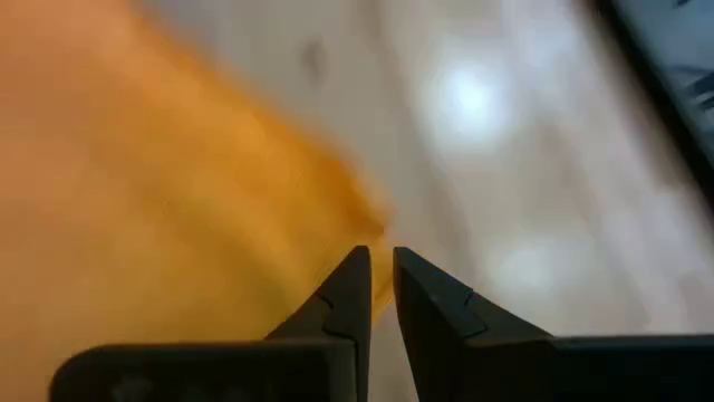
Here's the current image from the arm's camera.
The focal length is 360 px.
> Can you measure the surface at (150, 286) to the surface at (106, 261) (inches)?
0.6 inches
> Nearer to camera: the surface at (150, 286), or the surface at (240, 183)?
the surface at (150, 286)
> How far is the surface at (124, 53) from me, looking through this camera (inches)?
5.1 inches
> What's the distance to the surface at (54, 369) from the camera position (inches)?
3.5 inches
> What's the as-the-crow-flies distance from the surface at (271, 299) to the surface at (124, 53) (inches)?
4.0 inches
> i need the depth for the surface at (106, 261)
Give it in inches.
4.1 inches
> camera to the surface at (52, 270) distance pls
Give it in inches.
3.8 inches
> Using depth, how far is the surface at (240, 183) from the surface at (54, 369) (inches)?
2.7 inches
